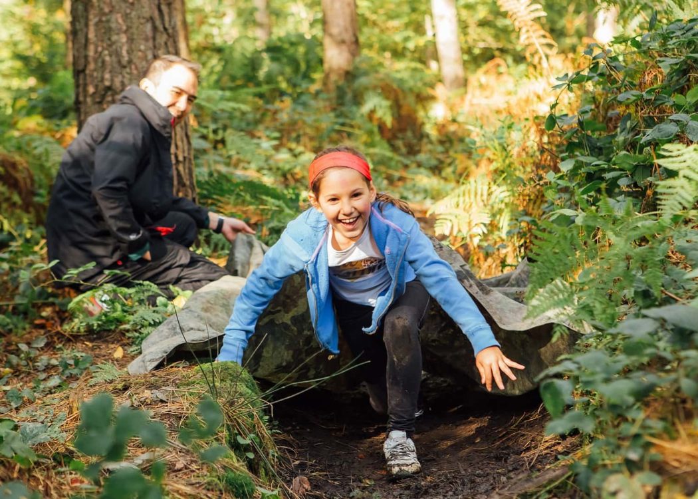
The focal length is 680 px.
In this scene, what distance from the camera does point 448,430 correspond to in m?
3.77

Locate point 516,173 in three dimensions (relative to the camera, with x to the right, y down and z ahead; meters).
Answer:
(1.30, -0.58, 5.23)

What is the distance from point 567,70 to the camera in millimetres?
5758

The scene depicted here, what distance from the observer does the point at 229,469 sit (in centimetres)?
240

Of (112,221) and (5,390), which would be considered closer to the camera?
(5,390)

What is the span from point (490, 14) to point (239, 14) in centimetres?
609

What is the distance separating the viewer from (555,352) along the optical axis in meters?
3.37

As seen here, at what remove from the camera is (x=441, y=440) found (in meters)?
3.62

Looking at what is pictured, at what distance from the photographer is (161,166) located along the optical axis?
504 centimetres

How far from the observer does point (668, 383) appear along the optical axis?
73.3 inches

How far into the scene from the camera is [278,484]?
8.93 feet

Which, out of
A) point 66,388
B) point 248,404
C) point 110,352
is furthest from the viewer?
point 110,352

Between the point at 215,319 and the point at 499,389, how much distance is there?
1645 millimetres

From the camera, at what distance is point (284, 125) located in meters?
8.95

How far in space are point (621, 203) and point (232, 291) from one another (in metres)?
2.33

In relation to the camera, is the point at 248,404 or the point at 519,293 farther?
the point at 519,293

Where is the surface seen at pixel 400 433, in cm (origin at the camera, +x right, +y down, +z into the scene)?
(24, 86, 318)

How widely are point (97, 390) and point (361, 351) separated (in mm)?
1362

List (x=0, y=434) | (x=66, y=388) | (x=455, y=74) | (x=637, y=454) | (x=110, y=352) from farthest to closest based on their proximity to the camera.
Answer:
(x=455, y=74)
(x=110, y=352)
(x=66, y=388)
(x=0, y=434)
(x=637, y=454)

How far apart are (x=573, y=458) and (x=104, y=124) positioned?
3.87 metres

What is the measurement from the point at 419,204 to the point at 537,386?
4.19 m

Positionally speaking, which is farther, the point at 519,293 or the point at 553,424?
the point at 519,293

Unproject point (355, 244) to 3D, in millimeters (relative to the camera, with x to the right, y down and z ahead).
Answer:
(35, -25, 3375)
